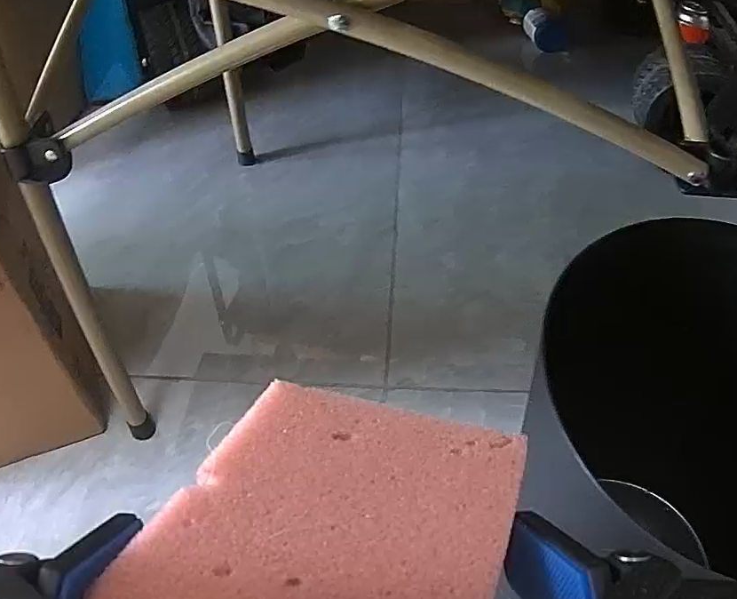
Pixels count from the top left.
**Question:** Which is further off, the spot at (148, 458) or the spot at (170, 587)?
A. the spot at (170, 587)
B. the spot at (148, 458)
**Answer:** B.

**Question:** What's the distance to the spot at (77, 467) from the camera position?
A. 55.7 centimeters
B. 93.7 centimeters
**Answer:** A.

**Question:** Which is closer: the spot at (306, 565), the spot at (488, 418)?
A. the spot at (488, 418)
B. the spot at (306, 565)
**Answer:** B.

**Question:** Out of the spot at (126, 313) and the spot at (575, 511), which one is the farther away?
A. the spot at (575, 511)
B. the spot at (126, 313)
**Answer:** B.

